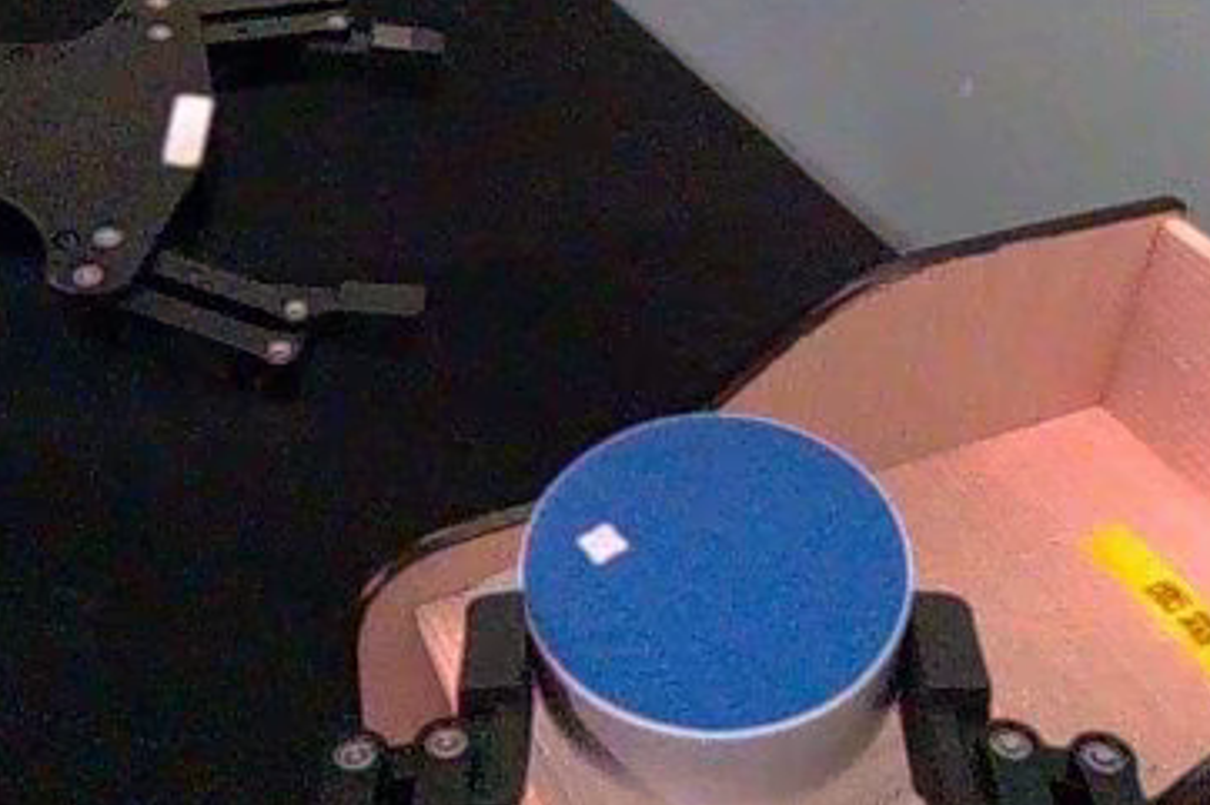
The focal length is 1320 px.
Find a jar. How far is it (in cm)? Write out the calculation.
Location: (706, 582)
Edges: (608, 439), (851, 762)
Size in the image = √((851 - 608)² + (762 - 439)²) = 404 px
Physical size ≈ 4.7 cm
Depth = focal length × physical size / size in the image = 1320 × 4.7 / 404 = 15.4 cm
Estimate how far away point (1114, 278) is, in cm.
29.4
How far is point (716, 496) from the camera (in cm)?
16.0
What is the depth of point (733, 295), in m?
0.493
